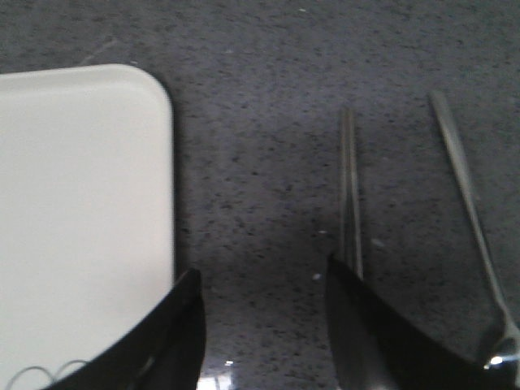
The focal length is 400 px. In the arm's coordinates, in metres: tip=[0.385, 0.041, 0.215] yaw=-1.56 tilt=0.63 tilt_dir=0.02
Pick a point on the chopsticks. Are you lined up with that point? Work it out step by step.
Chopsticks: at (353, 186)
Where the gripper would land if lowered vertically: (269, 296)
Offset right in the picture ≈ 0.050 m
Offset up in the picture ≈ 0.059 m
Picture right, in the arm's axes = (cos(yaw), sin(yaw)) = (cos(-1.56), sin(-1.56)) = (0.011, -1.000)
Picture up, in the arm's axes = (-sin(yaw), cos(yaw)) = (1.000, 0.011)
Move = offset right × picture right + offset up × picture up = 0.050 × (0.011, -1.000) + 0.059 × (1.000, 0.011) = (0.060, -0.049) m
New position = tip + move = (0.385, 0.041) + (0.060, -0.049) = (0.445, -0.008) m
Distance to move = √(0.060² + (-0.049)²) = 0.077 m
Lined up (within 0.02 m)? 0.077 ≥ 0.02, so no
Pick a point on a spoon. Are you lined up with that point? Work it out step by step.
Spoon: at (464, 179)
Where the gripper would land if lowered vertically: (269, 296)
Offset right in the picture ≈ 0.112 m
Offset up in the picture ≈ 0.063 m
Picture right, in the arm's axes = (cos(yaw), sin(yaw)) = (cos(-1.56), sin(-1.56)) = (0.011, -1.000)
Picture up, in the arm's axes = (-sin(yaw), cos(yaw)) = (1.000, 0.011)
Move = offset right × picture right + offset up × picture up = 0.112 × (0.011, -1.000) + 0.063 × (1.000, 0.011) = (0.064, -0.111) m
New position = tip + move = (0.385, 0.041) + (0.064, -0.111) = (0.449, -0.070) m
Distance to move = √(0.064² + (-0.111)²) = 0.128 m
Lined up (within 0.02 m)? 0.128 ≥ 0.02, so no
